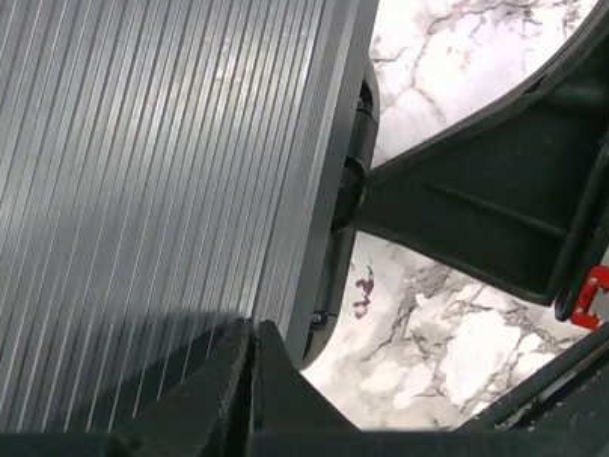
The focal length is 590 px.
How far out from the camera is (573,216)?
17.3 cm

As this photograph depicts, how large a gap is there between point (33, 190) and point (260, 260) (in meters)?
0.06

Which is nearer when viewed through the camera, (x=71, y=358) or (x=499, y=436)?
(x=499, y=436)

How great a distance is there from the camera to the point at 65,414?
5.09 inches

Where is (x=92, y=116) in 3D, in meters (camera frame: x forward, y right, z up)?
(0.135, -0.049, 0.026)

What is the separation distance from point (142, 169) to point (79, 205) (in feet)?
0.06

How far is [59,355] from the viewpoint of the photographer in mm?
129

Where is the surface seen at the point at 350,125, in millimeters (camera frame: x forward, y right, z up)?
(169, 13, 29)

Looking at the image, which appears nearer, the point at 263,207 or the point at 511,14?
the point at 263,207

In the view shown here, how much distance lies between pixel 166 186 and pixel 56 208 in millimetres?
26

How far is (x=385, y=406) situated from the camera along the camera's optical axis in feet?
0.95

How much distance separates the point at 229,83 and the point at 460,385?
22.4 cm

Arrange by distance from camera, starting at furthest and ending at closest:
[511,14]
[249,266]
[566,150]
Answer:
1. [511,14]
2. [566,150]
3. [249,266]

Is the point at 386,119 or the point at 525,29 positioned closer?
the point at 386,119

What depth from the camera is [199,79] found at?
0.15 m

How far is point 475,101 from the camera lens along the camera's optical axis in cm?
32.0

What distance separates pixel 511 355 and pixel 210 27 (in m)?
0.26

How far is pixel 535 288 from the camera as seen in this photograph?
186 mm

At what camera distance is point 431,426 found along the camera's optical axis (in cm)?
30.1

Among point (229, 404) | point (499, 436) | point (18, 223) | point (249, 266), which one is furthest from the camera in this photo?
point (249, 266)

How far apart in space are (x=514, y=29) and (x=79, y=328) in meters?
0.29

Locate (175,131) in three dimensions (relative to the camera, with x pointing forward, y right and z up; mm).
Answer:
(143, -31, 23)

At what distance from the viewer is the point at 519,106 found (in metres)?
0.17
